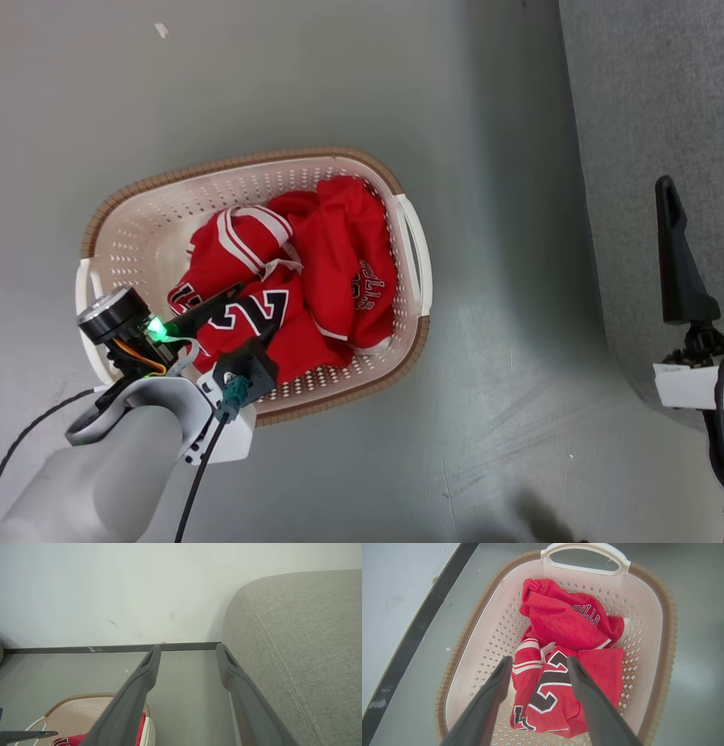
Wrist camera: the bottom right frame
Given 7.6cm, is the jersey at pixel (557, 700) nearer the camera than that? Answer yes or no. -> No
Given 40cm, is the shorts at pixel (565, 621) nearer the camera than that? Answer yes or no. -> Yes
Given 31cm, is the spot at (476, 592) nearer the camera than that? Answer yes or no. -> No
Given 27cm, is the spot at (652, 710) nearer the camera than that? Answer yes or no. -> Yes
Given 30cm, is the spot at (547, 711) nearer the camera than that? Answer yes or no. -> Yes
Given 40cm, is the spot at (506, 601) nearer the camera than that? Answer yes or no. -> Yes
